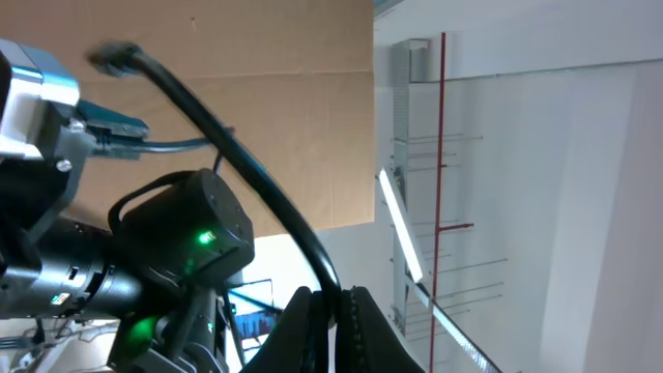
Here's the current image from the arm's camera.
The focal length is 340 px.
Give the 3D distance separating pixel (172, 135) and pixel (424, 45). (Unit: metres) approximately 2.76 metres
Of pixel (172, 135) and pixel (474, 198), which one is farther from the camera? pixel (474, 198)
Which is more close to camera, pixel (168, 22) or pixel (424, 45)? pixel (168, 22)
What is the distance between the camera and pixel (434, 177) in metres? approximately 3.14 metres
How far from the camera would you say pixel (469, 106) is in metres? approximately 2.98 metres
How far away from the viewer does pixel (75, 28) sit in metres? approximately 0.66 metres
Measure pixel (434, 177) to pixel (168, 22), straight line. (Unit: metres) approximately 2.78 metres
